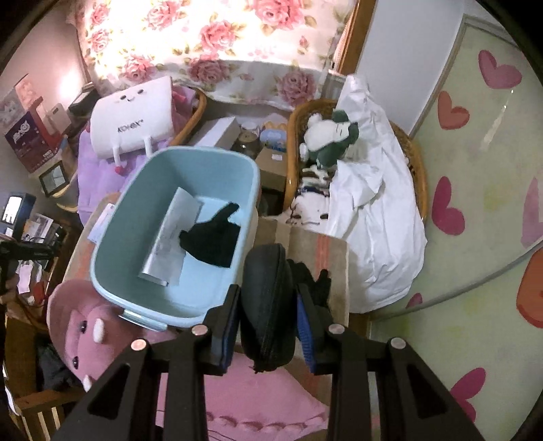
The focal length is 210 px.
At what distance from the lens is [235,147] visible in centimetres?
87.4

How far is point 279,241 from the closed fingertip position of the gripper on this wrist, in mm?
362

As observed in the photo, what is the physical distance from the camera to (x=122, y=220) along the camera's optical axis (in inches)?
12.99

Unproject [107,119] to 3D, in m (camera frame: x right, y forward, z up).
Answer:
(-0.617, 0.530, 0.447)

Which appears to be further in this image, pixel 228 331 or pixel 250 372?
pixel 250 372

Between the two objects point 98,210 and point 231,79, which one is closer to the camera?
point 98,210

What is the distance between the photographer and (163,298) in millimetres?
390

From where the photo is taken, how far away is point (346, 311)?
422 millimetres

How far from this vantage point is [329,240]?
501mm

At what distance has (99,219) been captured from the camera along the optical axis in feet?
1.413

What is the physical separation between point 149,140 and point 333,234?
702mm

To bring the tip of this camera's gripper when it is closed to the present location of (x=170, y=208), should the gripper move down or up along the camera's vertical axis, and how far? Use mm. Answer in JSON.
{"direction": "up", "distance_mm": 95}

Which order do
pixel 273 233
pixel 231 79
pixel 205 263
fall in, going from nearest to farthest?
pixel 205 263 → pixel 273 233 → pixel 231 79

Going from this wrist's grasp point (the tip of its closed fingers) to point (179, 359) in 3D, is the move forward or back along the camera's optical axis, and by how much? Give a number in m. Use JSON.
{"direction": "back", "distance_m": 0.074}

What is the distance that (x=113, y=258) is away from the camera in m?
0.310

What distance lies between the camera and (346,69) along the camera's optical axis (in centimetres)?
62.2

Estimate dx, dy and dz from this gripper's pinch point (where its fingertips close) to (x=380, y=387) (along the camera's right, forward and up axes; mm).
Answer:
(40, -77, -19)

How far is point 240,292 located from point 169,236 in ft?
1.182

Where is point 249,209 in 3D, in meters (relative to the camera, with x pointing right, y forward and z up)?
(-0.031, 0.338, 0.042)

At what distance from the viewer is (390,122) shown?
2.418ft

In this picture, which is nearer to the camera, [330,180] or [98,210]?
[98,210]

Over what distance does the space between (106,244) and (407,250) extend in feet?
2.682

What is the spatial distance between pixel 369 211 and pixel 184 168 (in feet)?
1.888

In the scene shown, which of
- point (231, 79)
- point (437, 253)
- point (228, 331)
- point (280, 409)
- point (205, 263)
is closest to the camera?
point (228, 331)

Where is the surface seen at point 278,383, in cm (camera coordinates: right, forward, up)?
(1.4, 23.9, -20.6)

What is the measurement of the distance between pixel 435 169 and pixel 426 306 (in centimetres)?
55.4

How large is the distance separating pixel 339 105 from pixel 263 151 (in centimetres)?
38.2
